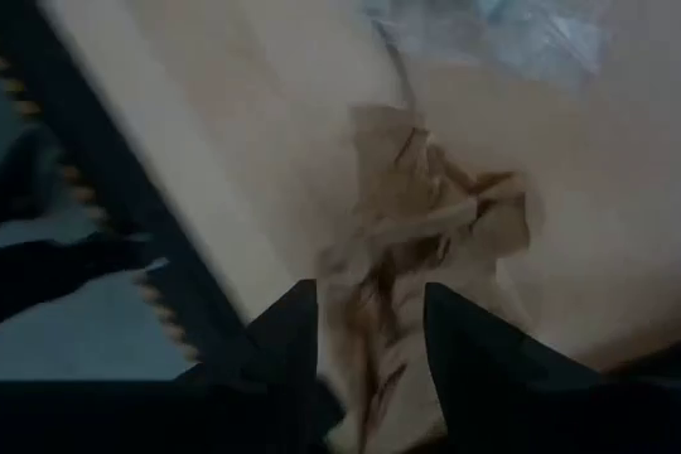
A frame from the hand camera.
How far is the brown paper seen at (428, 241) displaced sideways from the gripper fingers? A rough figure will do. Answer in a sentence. The arm's lateral step to align the jaws with the brown paper seen at (428, 241) is 3 centimeters to the right.
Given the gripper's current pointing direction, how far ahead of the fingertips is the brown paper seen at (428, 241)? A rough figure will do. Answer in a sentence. Counting only the direction the gripper points, the brown paper seen at (428, 241) is ahead of the jaw tips by 7 centimeters.
